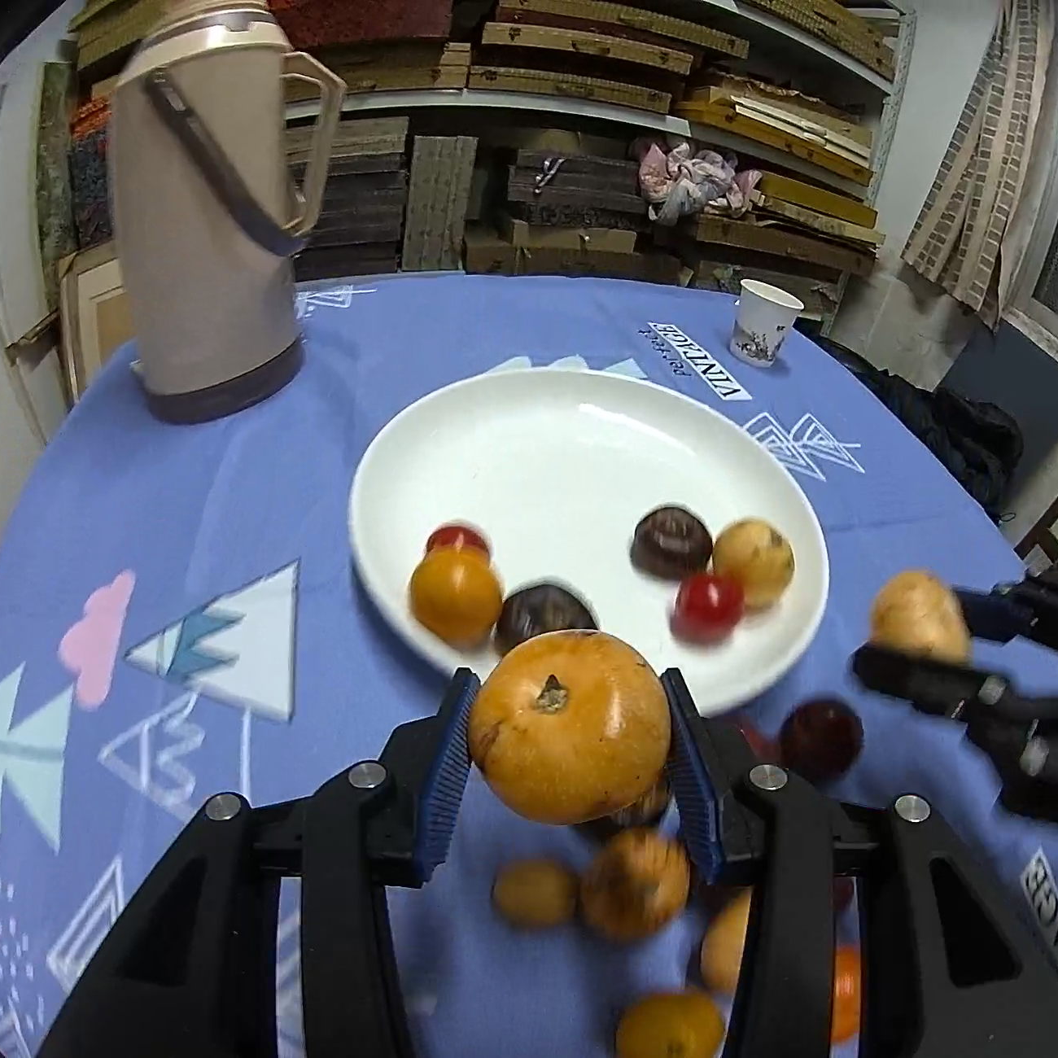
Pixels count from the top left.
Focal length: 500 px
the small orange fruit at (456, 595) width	38 mm
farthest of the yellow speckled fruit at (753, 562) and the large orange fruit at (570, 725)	The yellow speckled fruit
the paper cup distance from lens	470 mm
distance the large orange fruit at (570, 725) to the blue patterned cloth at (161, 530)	298 mm
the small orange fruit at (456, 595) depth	187 mm
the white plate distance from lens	323 mm
